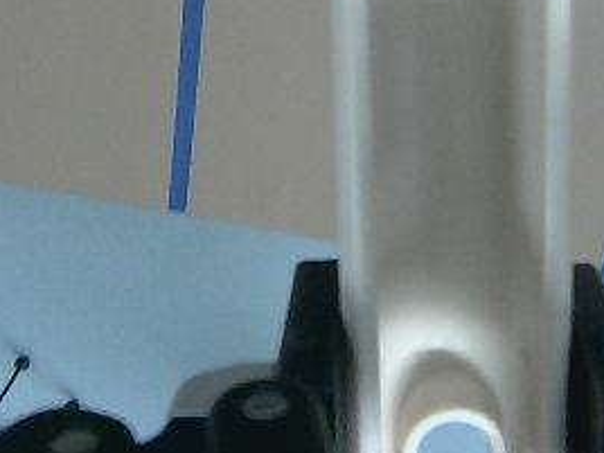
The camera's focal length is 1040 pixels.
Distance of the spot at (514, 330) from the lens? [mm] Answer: 142
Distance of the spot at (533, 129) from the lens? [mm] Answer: 136
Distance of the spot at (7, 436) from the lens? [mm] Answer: 106
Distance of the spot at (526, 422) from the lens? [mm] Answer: 143
